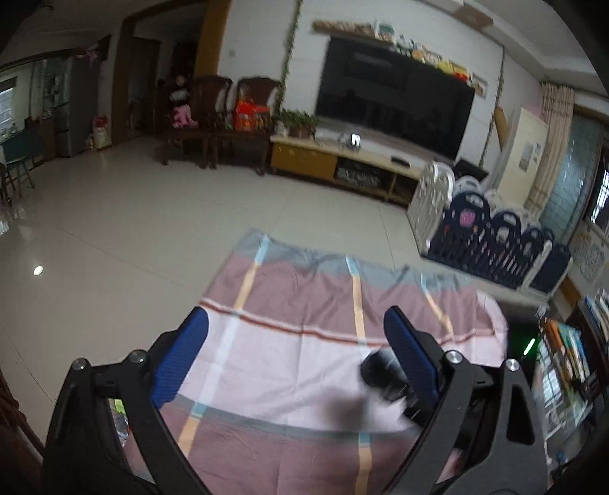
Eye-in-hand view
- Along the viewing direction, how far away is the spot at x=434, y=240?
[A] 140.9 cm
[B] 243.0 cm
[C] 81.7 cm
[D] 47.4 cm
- [A] 140.9 cm
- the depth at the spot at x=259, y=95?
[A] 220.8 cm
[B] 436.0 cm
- [A] 220.8 cm
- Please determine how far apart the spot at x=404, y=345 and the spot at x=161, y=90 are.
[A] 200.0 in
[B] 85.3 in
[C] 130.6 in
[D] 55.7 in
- [A] 200.0 in
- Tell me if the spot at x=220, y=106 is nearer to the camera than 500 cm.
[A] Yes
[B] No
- [A] Yes
